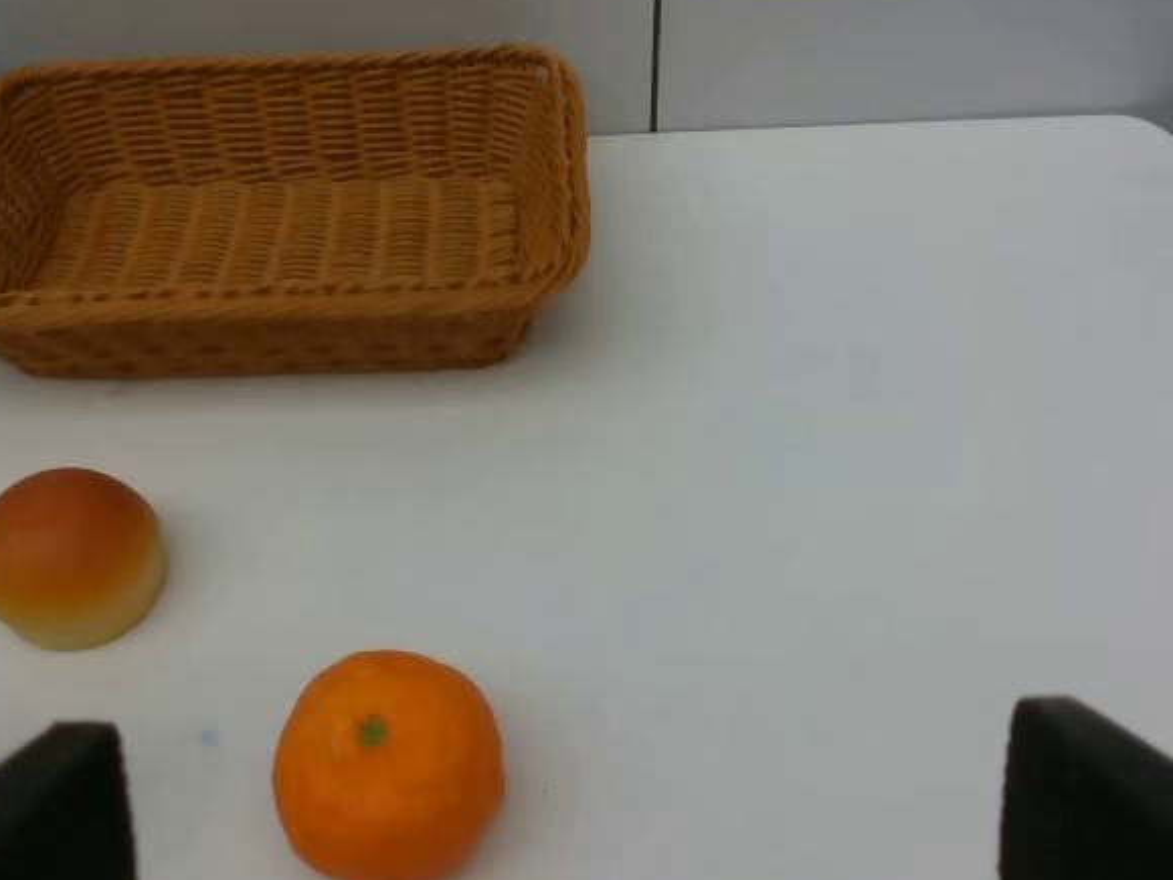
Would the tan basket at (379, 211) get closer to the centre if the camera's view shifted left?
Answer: Yes
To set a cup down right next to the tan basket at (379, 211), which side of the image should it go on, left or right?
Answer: Left
